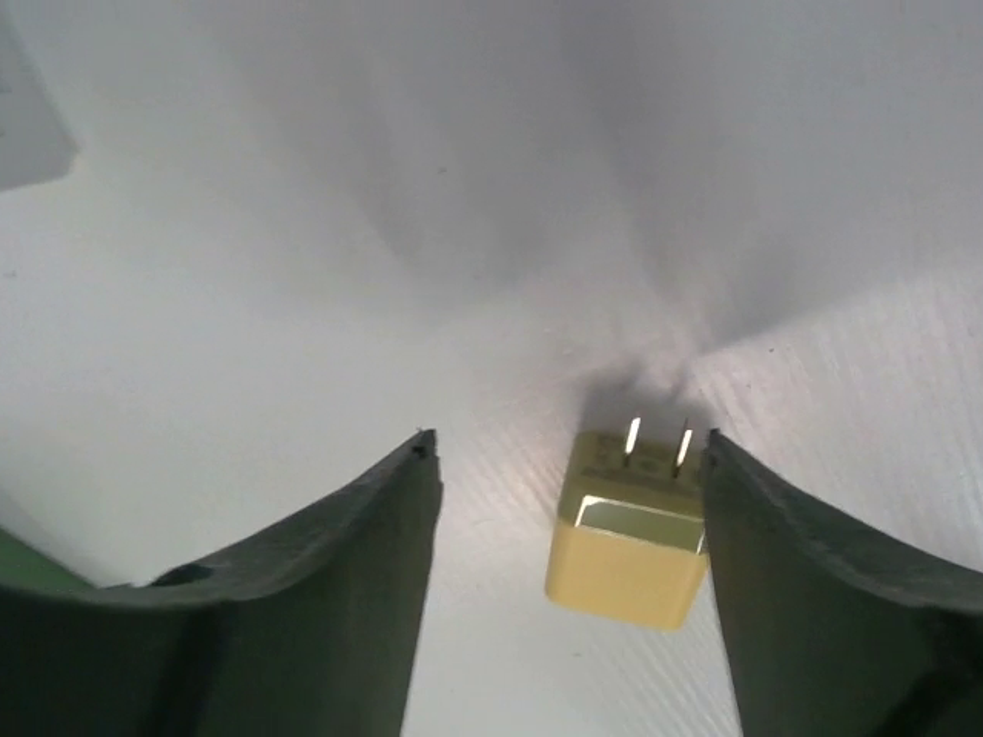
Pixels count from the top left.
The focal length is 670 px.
(1) For alignment with the small yellow cube-shaped plug @ (630, 544), what lateral step should the arm take, in mm? A rough figure will do. Reply in plain English.
Solution: 15 millimeters to the right to line up with the small yellow cube-shaped plug @ (630, 544).
(2) Camera-to-small yellow cube-shaped plug @ (630, 544) range, in mm? A rough figure will do. Tell me briefly.
Solution: That's 168 millimeters.
